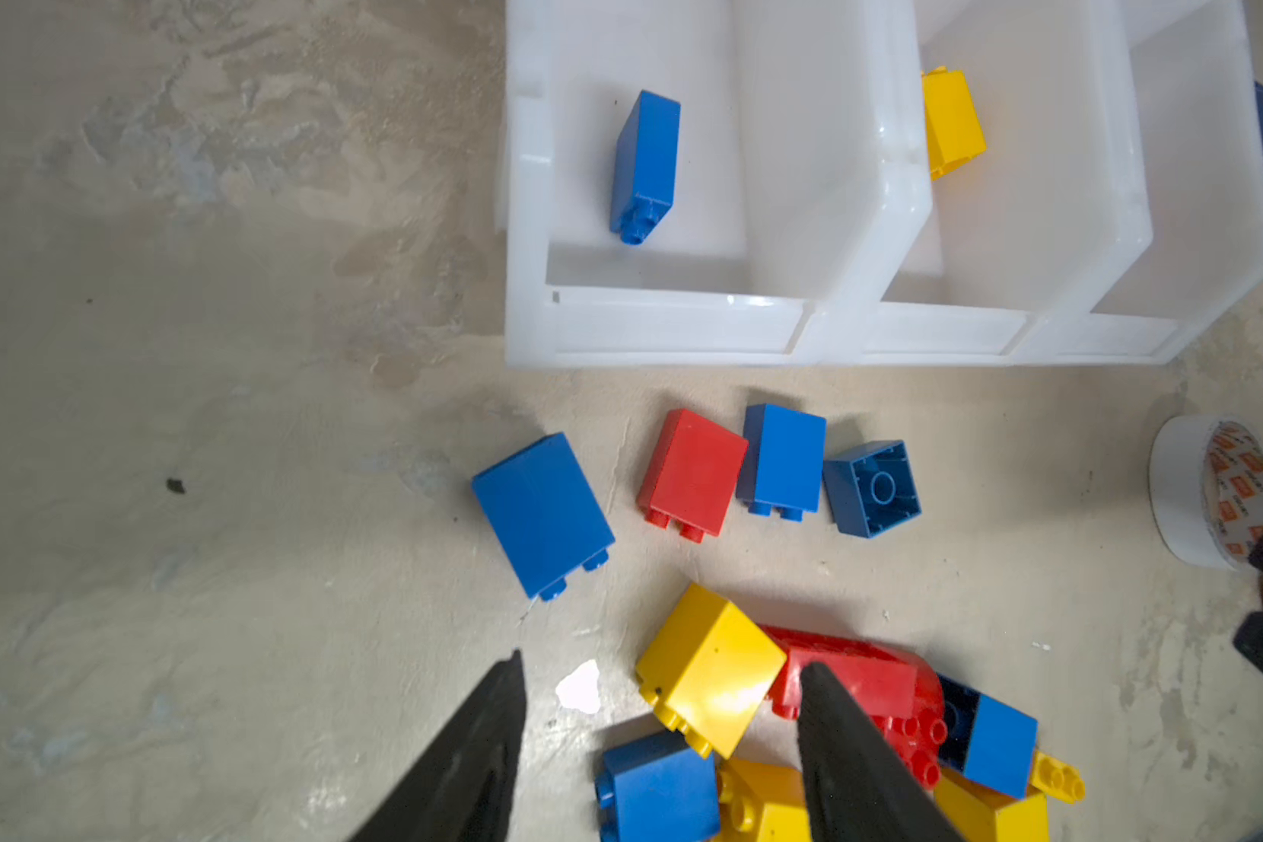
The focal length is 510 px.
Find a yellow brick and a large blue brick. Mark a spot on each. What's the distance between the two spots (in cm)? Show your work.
Yellow brick: at (950, 121), depth ≈ 24.0 cm
Large blue brick: at (542, 513), depth ≈ 16.1 cm
Gap across the image ≈ 23.2 cm
Depth gap = 24.0 - 16.1 = 7.9 cm
Distance = sqrt(gap across the image^2 + depth gap^2) = sqrt(23.2^2 + 7.9^2) = 24.5 cm
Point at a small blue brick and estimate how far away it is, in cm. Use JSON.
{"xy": [644, 167], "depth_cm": 18.1}
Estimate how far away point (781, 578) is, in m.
0.225
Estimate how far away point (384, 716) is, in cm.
16.8
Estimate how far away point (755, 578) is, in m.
0.221
